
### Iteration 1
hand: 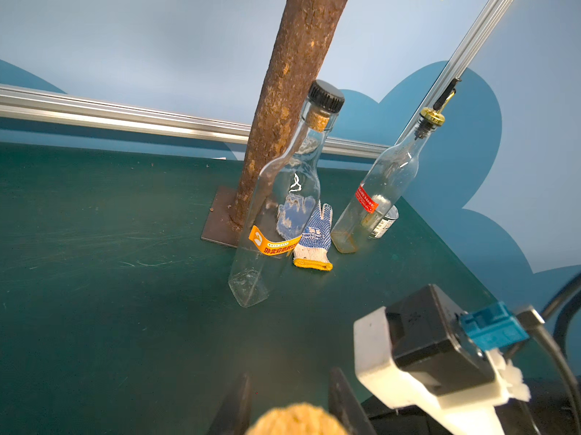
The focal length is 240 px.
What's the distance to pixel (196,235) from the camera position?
The depth is 38.3 centimetres.
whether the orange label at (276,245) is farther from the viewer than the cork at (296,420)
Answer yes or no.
yes

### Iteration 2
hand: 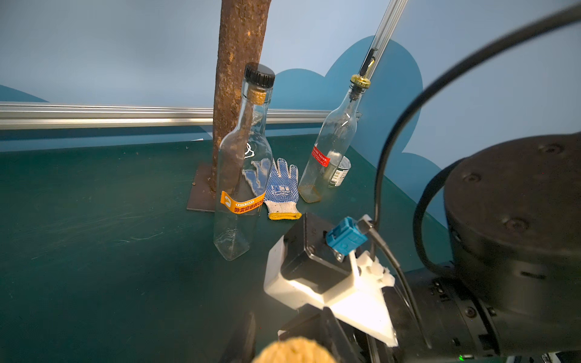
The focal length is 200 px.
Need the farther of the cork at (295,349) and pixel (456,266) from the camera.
The farther one is pixel (456,266).
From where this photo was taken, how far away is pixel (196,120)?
Around 47.1 centimetres.
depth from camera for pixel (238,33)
24.1 centimetres or so.
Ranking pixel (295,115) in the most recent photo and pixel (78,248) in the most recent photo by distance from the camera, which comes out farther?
Looks like pixel (295,115) in the most recent photo.

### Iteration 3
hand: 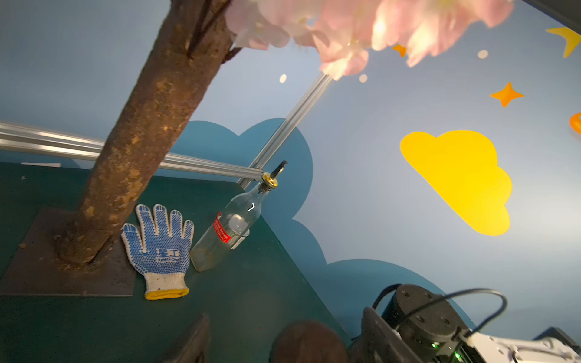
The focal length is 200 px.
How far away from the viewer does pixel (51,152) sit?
Roughly 33.0 centimetres.
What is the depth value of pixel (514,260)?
Depth: 51.0 centimetres.

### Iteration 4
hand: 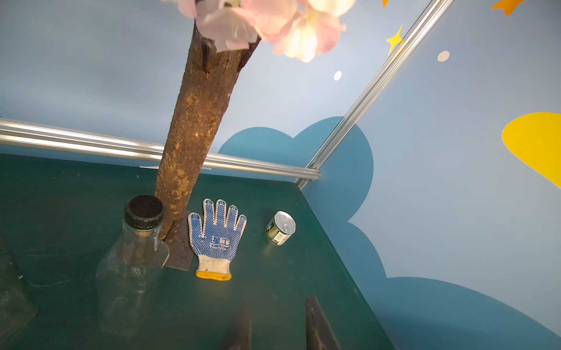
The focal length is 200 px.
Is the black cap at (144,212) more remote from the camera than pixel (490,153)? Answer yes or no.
no
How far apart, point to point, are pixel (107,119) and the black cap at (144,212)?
I'd say 38.5 centimetres.
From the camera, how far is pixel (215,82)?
Roughly 20.7 centimetres from the viewpoint.
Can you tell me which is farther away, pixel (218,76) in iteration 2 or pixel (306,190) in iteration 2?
Pixel (306,190) in iteration 2 is the farther one.
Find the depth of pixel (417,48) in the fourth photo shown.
55.9 centimetres or so.
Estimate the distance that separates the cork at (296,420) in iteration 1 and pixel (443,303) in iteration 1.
Straight line: 7.2 centimetres.
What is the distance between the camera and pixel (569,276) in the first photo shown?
Roughly 49.9 centimetres.
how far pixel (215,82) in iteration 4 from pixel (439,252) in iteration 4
About 64.3 centimetres, straight-line.
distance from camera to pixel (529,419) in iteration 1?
Close to 11.6 centimetres.
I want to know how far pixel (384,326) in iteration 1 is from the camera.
Somewhere near 10.9 centimetres.
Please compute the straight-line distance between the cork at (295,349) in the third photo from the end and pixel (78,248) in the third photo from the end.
Straight line: 36.7 centimetres.
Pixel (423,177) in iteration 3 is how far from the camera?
Pixel (423,177) in iteration 3 sits about 59.7 centimetres away.
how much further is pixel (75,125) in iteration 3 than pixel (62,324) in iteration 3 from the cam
Pixel (75,125) in iteration 3 sits 11.0 centimetres further back.
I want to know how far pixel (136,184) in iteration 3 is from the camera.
24.3 centimetres or so.
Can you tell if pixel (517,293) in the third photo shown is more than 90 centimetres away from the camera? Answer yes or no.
no
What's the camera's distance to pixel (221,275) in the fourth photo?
I'd estimate 41.7 centimetres.
